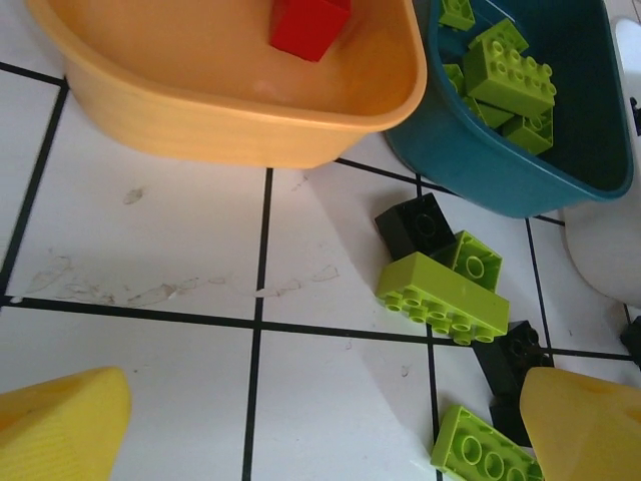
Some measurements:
Measured along the camera's axes, the move that sends the long lime brick @ [506, 80] to where the green brick @ [419, 288] is comes to 2.9 inches left, 5.0 inches down and 2.5 inches back.
The way the teal container @ [444, 142] must go, vertically in the frame, to land at the green brick @ [419, 288] is down.
On the horizontal axis of the image, the gripper is positioned relative to the teal container @ [444, 142] on the left.
